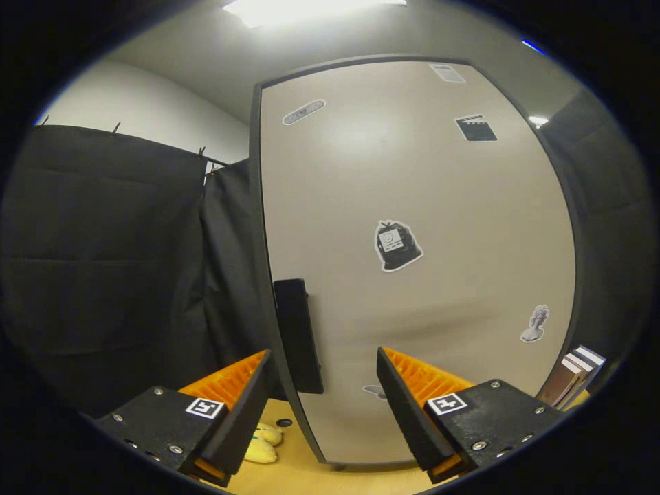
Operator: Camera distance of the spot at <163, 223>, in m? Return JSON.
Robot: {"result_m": 0.96}
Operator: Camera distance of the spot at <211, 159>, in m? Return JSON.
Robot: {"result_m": 1.44}
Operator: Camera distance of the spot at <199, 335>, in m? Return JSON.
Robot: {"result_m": 0.93}
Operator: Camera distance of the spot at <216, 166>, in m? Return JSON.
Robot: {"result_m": 1.52}
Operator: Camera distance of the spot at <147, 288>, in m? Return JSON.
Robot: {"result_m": 0.79}
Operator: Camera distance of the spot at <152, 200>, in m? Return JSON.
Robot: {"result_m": 0.91}
